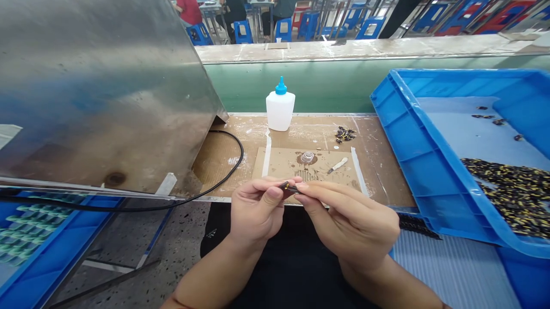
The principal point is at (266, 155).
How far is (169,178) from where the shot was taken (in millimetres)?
258

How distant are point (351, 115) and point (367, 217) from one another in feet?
1.737

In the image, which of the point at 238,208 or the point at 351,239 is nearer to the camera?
the point at 351,239

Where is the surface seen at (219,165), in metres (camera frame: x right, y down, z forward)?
(-0.140, 0.040, 0.404)

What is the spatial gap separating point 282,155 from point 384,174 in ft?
0.940

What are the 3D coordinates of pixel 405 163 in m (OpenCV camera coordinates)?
(0.374, 0.028, 0.359)

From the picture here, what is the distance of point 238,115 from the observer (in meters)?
0.529

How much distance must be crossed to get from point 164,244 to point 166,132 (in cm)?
131.7

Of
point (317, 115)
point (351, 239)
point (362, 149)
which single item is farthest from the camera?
point (317, 115)

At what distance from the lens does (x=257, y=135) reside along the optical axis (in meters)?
0.461

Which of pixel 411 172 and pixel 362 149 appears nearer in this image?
pixel 411 172

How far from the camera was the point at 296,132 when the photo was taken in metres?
0.460

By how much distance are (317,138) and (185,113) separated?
14.88 inches

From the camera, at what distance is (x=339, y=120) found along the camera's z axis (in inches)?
19.17

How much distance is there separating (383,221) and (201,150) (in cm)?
46.3

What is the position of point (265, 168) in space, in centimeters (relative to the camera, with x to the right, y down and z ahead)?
(-0.2, 4.9, 38.7)

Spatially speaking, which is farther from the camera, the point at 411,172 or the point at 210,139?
the point at 210,139

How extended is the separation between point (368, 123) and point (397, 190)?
0.301 meters

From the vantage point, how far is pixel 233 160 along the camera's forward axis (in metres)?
0.412

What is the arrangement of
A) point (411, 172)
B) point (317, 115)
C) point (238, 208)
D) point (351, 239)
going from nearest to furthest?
point (351, 239), point (238, 208), point (411, 172), point (317, 115)

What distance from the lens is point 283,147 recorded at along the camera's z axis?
1.405ft

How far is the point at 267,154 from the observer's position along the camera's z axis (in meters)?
0.412

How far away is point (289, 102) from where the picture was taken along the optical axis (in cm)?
35.4
